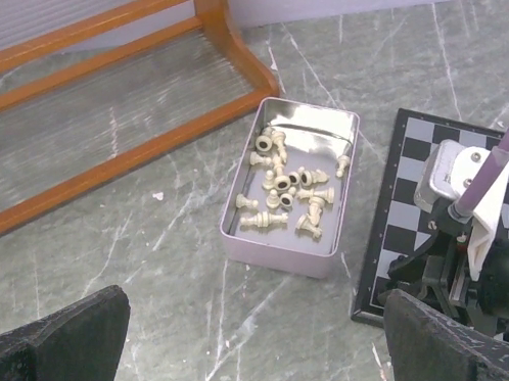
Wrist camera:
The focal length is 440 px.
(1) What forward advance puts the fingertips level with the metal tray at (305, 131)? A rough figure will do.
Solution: 37 cm
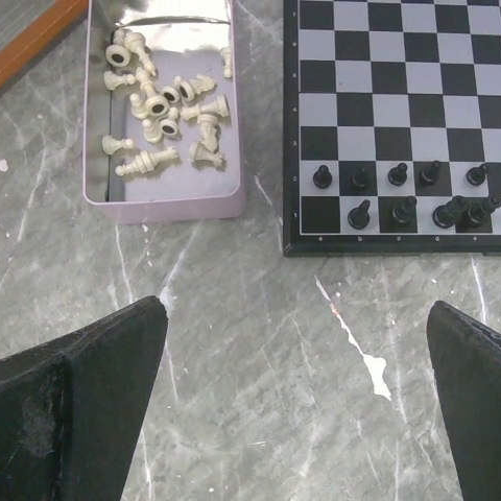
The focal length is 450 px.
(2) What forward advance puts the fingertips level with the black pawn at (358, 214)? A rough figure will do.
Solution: 17 cm
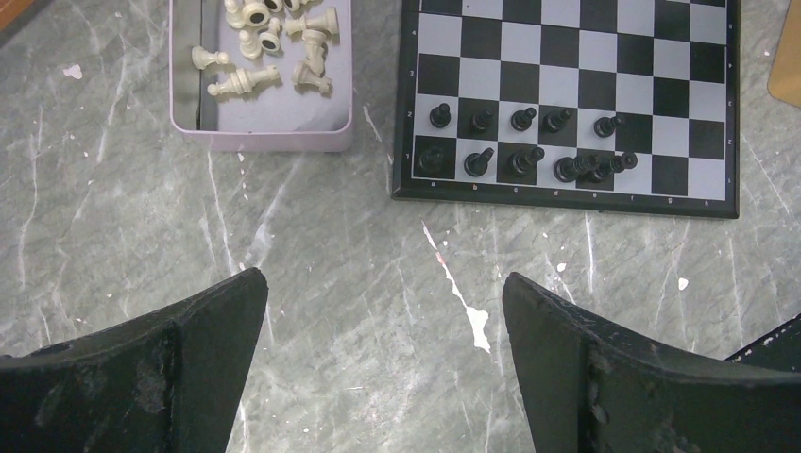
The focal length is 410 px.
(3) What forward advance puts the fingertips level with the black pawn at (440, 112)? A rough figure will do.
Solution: 16 cm
